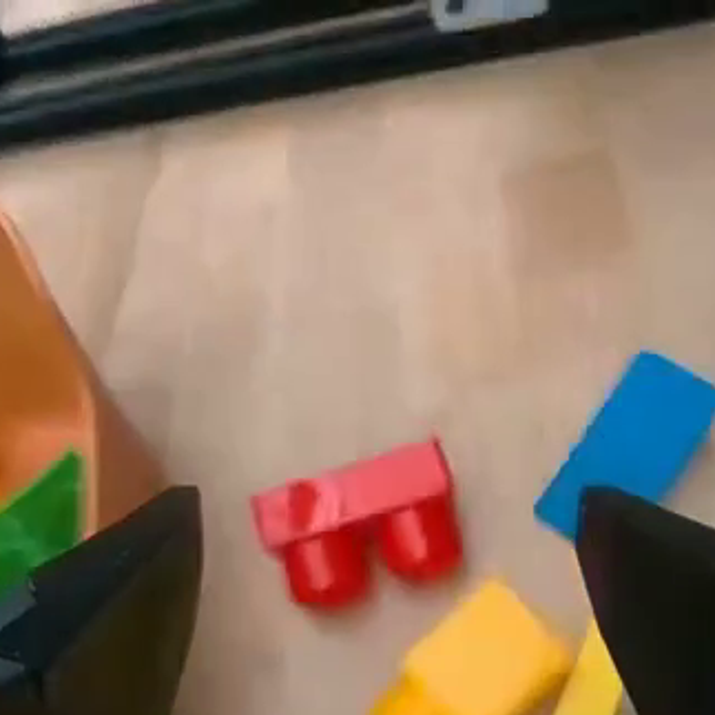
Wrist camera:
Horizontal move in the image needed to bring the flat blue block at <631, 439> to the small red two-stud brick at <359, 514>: left.
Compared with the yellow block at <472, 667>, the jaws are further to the left in the image.
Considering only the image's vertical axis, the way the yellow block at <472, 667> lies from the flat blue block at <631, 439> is down.
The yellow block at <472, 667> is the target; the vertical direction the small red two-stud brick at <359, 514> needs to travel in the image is down.
